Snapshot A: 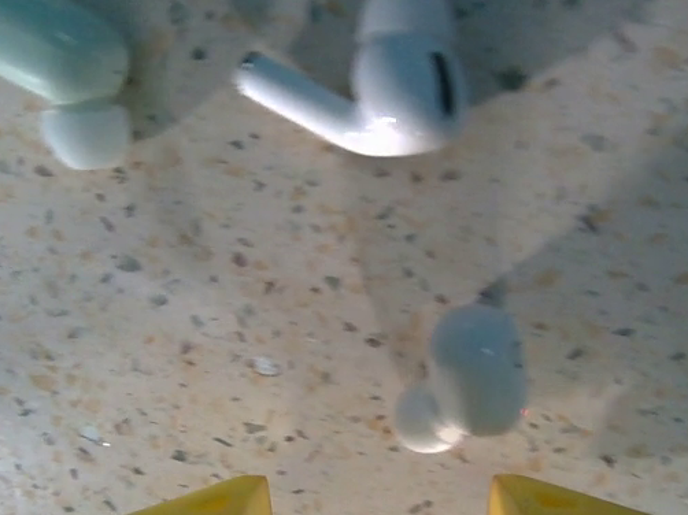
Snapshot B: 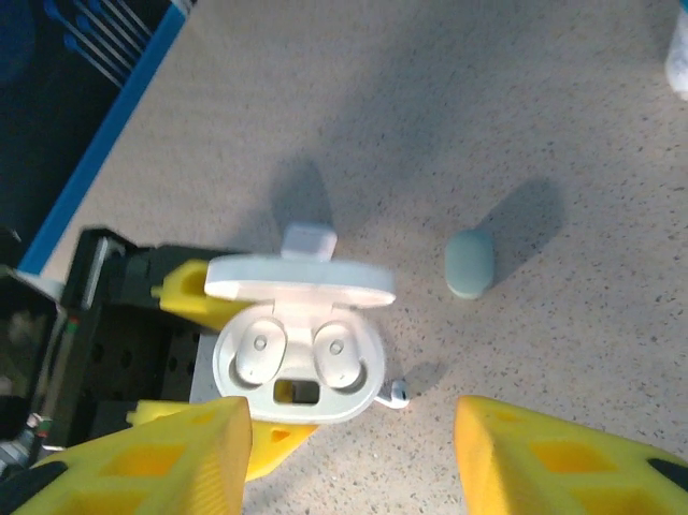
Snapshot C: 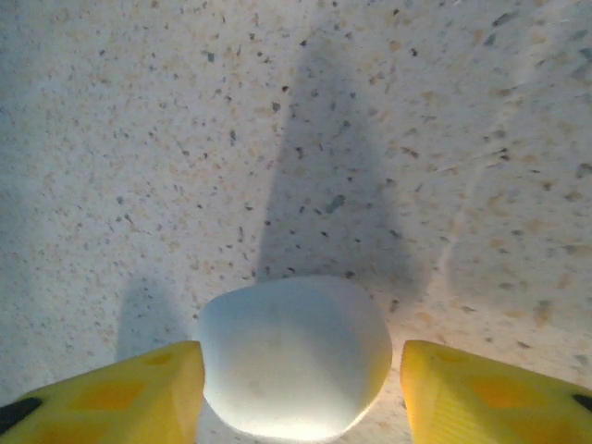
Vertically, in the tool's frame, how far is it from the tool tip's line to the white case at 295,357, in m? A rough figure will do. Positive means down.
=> -0.01
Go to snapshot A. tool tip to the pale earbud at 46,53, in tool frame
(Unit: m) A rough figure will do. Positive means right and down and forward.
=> -0.05, -0.07, 0.01
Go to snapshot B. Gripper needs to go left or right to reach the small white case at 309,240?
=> left
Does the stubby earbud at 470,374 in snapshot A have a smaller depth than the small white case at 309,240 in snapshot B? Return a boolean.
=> True
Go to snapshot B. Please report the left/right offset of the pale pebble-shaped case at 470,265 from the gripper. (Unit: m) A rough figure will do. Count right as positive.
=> 0.10
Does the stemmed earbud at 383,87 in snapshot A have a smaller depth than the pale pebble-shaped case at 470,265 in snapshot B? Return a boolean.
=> True
